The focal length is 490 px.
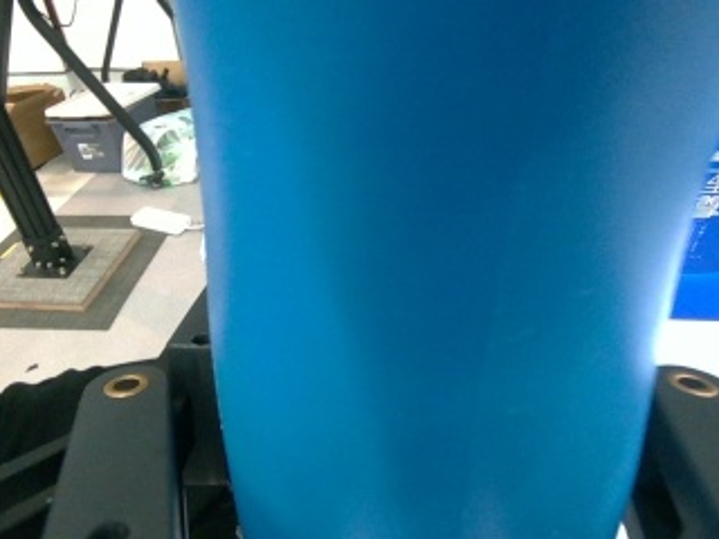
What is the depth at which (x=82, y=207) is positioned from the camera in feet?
6.30

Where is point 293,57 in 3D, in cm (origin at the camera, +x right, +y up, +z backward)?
(-0.6, 2.0, -4.7)

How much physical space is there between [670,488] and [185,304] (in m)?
1.50

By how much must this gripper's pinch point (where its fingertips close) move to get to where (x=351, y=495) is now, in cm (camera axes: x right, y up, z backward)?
(-0.4, -2.0, 5.5)

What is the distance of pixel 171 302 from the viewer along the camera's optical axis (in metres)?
1.46

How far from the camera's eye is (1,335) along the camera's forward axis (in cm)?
134.7

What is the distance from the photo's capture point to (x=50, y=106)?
7.749 ft

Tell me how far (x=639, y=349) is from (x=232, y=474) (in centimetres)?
5.7

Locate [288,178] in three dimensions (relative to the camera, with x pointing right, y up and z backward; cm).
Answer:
(-0.7, 0.8, -4.4)

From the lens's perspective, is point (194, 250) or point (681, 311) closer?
point (681, 311)

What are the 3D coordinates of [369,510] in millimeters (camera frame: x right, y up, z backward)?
(1, -29, -58)

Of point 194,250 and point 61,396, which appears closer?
point 61,396

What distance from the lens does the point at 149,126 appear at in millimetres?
2074

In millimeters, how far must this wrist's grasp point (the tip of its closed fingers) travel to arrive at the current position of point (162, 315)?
1427

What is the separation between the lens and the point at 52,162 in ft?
7.59

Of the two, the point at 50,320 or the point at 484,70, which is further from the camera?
the point at 50,320

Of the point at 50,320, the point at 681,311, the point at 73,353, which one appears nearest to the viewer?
the point at 681,311

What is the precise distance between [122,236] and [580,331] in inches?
75.01

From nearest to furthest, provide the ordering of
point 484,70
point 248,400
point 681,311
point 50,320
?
point 484,70 → point 248,400 → point 681,311 → point 50,320

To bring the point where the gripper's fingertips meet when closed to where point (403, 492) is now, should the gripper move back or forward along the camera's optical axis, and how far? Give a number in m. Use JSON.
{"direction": "back", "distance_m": 0.057}

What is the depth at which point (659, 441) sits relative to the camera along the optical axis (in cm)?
6.9

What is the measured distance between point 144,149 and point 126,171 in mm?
204

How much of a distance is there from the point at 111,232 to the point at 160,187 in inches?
14.51

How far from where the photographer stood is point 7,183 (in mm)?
1365

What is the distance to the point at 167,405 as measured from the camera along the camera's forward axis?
7.1cm

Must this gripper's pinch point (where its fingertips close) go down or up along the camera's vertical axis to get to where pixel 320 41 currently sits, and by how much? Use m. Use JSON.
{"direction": "up", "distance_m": 0.028}
